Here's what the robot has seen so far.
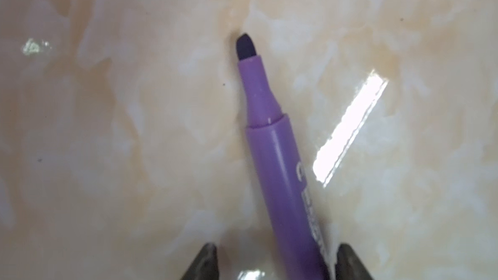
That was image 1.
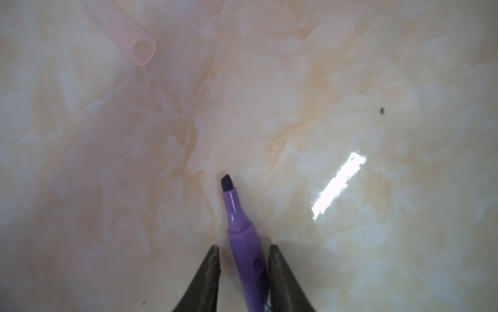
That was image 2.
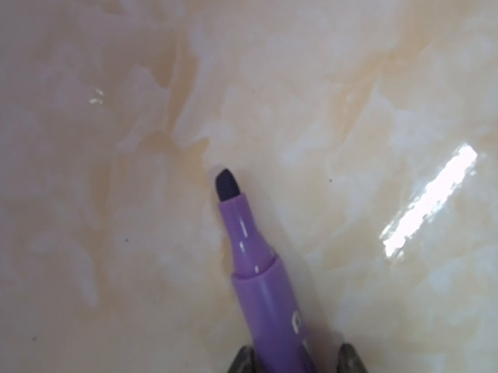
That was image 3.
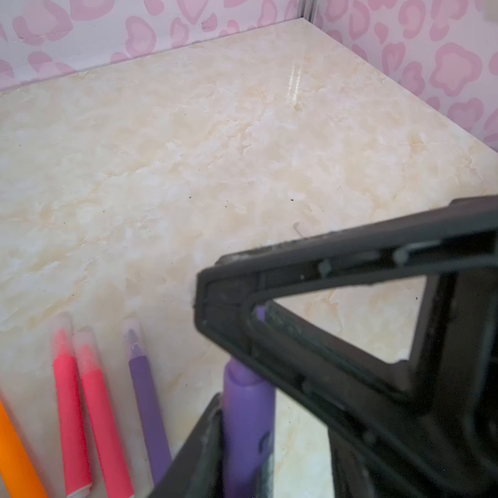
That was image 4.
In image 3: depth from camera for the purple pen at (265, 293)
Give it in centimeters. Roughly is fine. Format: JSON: {"result_cm": 8}
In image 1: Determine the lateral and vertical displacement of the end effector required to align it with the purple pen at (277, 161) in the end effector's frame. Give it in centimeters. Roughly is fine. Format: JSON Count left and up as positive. {"left_cm": 0, "up_cm": 3}
